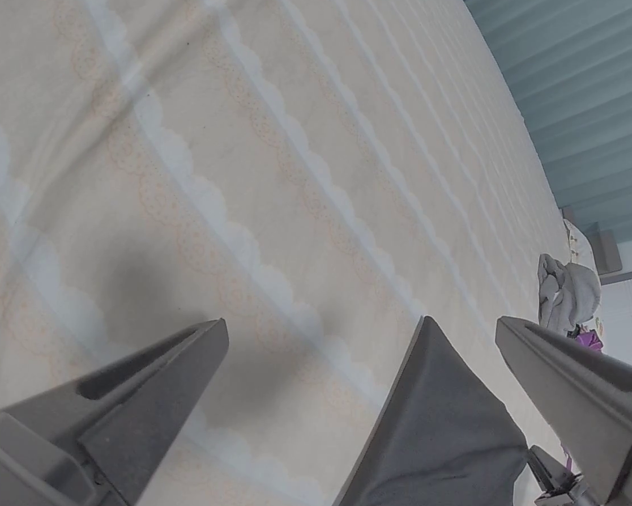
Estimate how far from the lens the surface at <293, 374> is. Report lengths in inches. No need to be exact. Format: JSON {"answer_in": 6}
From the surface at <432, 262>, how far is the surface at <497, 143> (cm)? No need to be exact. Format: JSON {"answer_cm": 44}
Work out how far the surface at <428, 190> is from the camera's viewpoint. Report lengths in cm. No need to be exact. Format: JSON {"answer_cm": 28}
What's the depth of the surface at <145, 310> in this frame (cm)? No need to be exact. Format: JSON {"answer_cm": 12}
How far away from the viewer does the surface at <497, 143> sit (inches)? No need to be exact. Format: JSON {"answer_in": 20}
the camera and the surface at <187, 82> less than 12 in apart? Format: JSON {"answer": true}
